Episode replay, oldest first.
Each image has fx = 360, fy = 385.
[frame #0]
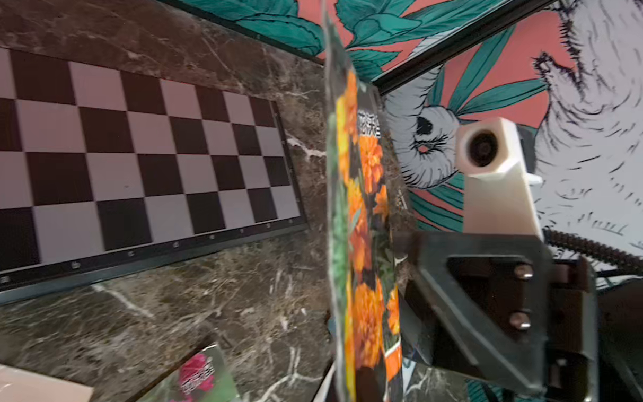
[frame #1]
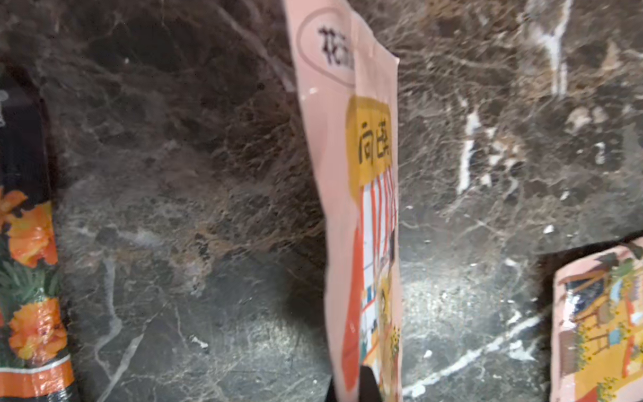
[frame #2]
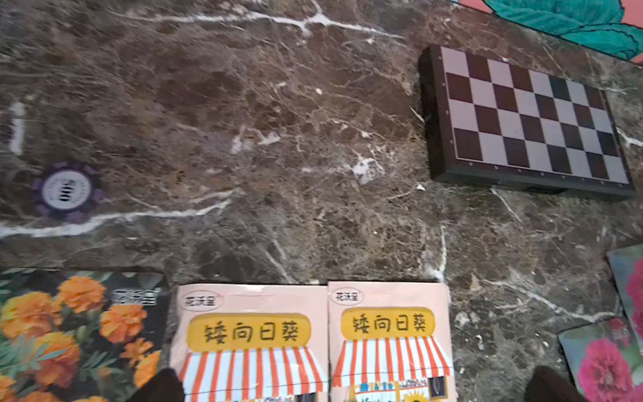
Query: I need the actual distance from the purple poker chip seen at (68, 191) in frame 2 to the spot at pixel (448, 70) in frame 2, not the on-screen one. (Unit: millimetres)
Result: 355
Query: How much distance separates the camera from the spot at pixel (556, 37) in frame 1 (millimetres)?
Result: 169
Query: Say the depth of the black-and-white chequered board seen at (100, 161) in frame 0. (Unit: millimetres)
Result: 255
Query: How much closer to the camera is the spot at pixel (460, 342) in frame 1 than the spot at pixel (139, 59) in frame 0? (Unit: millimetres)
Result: 138
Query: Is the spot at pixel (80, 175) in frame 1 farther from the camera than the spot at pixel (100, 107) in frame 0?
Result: no
